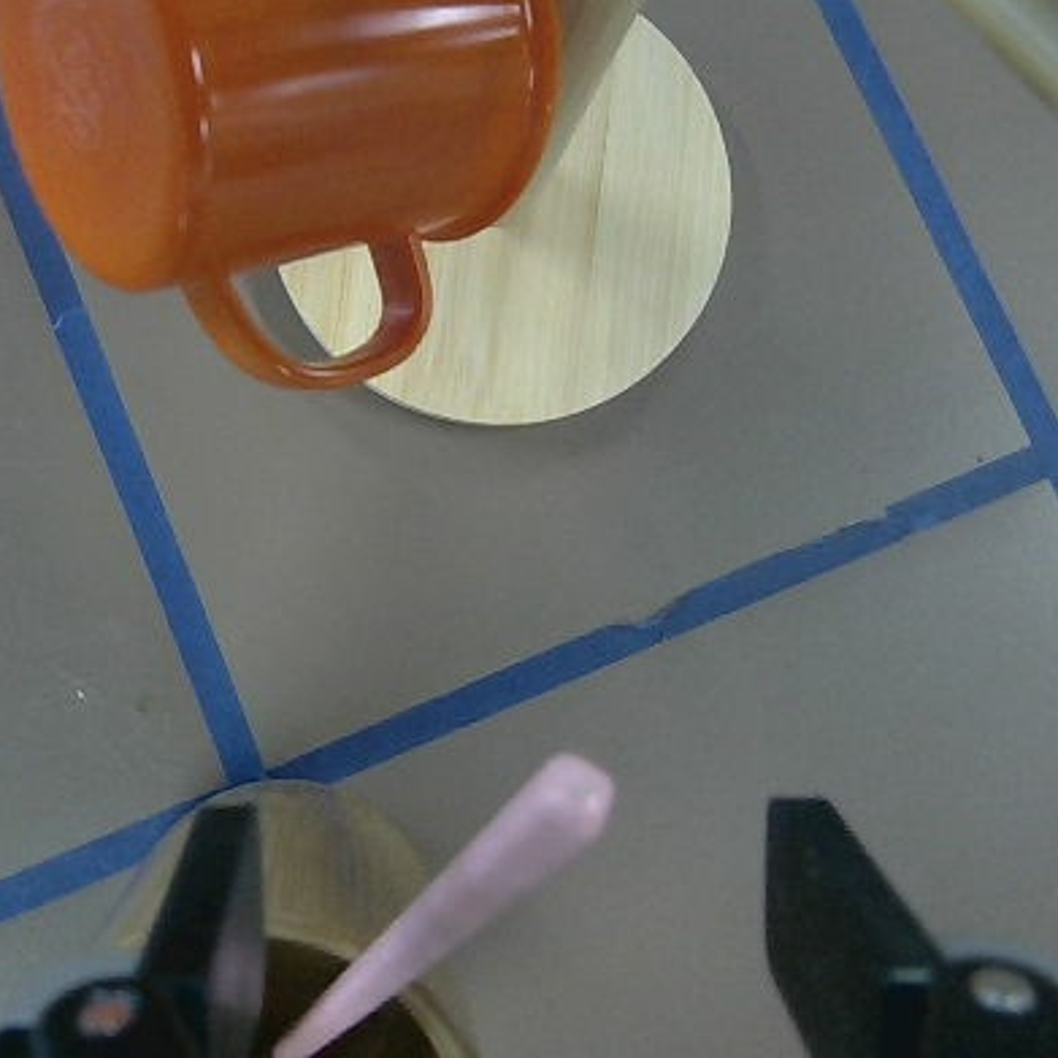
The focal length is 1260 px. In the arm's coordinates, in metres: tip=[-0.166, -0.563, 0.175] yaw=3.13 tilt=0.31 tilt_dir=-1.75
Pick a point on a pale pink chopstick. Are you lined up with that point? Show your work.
Pale pink chopstick: pixel (466, 905)
Where the gripper would land: (509, 861)
Error right in the image ≈ -0.006 m
Error up in the image ≈ -0.003 m
Image right, in the arm's axes = (cos(yaw), sin(yaw)) = (cos(3.13), sin(3.13)) = (-1.000, 0.012)
Image up, in the arm's axes = (-sin(yaw), cos(yaw)) = (-0.012, -1.000)
Move = error right · image right + error up · image up = -0.006 · (-1.000, 0.012) + (-0.003) · (-0.012, -1.000) = (0.006, 0.003) m
Target = tip + move = (-0.166, -0.563) + (0.006, 0.003) = (-0.160, -0.560) m
Distance to move = √(0.006² + 0.003²) = 0.007 m
Lined up (within 0.02 m)? 0.007 < 0.02, so yes
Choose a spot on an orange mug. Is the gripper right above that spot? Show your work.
Orange mug: pixel (280, 31)
Where the gripper would land: (509, 861)
Error right in the image ≈ -0.029 m
Error up in the image ≈ 0.114 m
Image right, in the arm's axes = (cos(yaw), sin(yaw)) = (cos(3.13), sin(3.13)) = (-1.000, 0.012)
Image up, in the arm's axes = (-sin(yaw), cos(yaw)) = (-0.012, -1.000)
Move = error right · image right + error up · image up = -0.029 · (-1.000, 0.012) + 0.114 · (-0.012, -1.000) = (0.028, -0.114) m
Target = tip + move = (-0.166, -0.563) + (0.028, -0.114) = (-0.138, -0.677) m
Distance to move = √(0.028² + (-0.114)²) = 0.117 m
Lined up (within 0.02 m)? 0.117 ≥ 0.02, so no
